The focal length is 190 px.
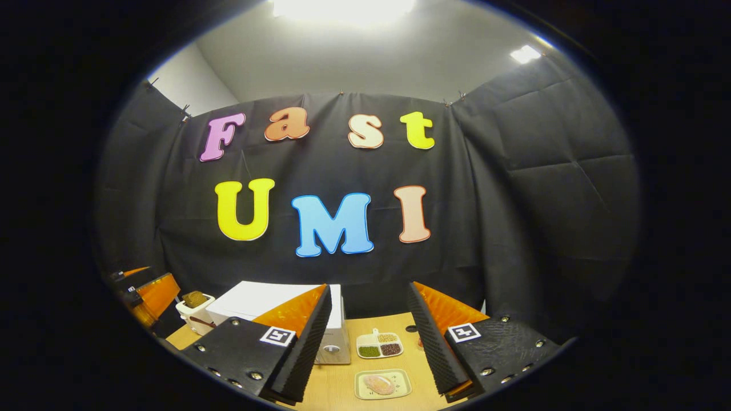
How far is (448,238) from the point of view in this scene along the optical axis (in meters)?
0.845

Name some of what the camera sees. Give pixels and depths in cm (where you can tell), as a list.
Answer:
- wooden table (342, 387)
- small white toaster (195, 314)
- pale divided dish (379, 346): 46.1 cm

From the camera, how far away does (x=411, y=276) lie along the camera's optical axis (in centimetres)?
80.2

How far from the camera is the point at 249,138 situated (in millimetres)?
707

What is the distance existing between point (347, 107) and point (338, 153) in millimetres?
339

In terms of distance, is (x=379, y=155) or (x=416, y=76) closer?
(x=379, y=155)

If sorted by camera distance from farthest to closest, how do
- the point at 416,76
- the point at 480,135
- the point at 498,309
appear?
the point at 416,76, the point at 480,135, the point at 498,309

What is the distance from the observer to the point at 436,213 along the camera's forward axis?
0.855 metres

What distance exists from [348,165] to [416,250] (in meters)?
0.547

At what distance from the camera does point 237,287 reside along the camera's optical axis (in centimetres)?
47.2

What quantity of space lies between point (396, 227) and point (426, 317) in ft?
2.412

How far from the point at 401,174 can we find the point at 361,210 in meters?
0.275

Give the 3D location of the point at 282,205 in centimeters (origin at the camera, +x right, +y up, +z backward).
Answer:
(-36.0, 1.8, -72.7)

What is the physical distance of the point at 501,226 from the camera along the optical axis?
631 millimetres

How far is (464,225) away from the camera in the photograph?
809 millimetres

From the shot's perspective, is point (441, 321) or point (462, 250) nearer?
point (441, 321)

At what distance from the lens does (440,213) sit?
0.856m

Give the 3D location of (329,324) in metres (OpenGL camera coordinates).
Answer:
(-0.087, -0.313, -0.350)
